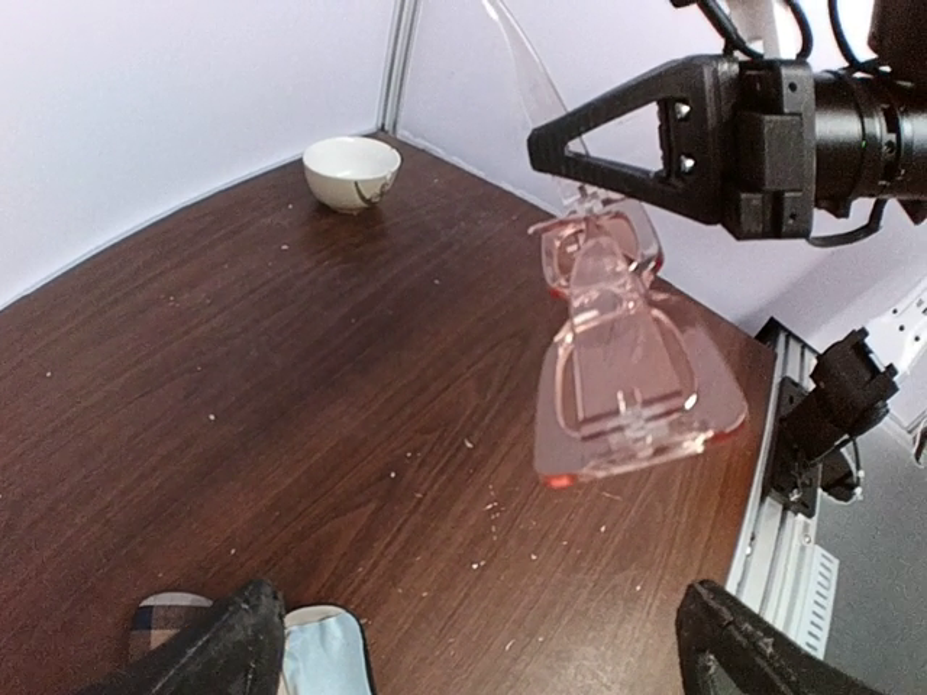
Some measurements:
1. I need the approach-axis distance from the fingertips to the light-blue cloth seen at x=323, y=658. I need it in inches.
About 3.4 in.
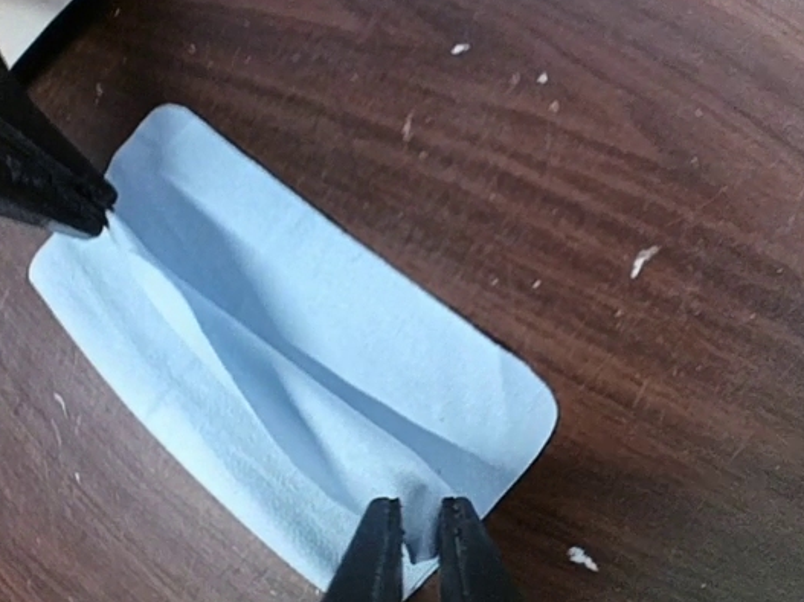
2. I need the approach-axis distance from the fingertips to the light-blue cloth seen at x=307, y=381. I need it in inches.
About 1.1 in.
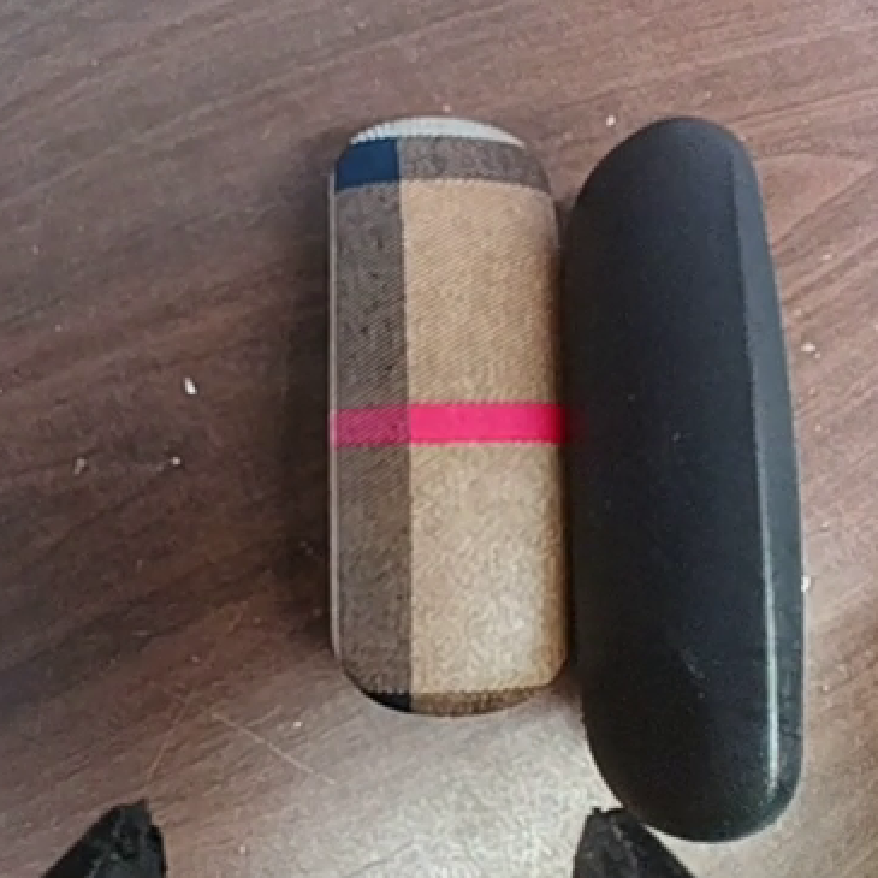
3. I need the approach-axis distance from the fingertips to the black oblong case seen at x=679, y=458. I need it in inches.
About 2.8 in.
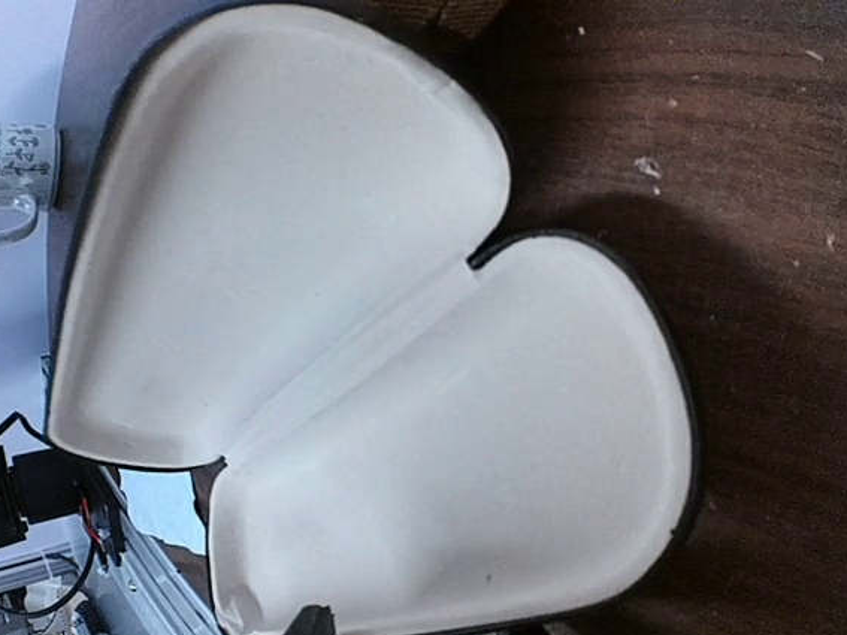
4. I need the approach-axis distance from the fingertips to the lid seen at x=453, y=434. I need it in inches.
About 0.8 in.
